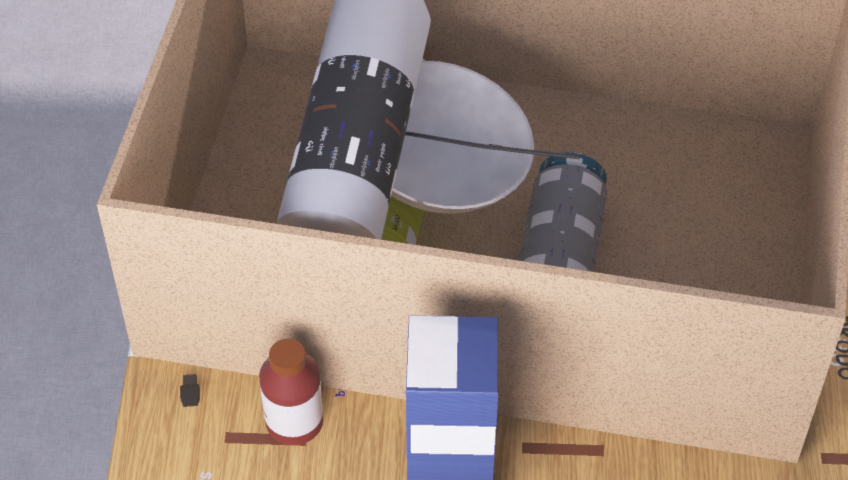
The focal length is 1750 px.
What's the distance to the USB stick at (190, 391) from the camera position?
1.6 m
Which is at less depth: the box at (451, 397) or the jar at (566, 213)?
the box
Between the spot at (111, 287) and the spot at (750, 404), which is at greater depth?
the spot at (111, 287)
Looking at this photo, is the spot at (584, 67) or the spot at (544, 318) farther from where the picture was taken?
the spot at (584, 67)
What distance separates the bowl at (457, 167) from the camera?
1.6 m
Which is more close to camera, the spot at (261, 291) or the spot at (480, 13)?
the spot at (261, 291)
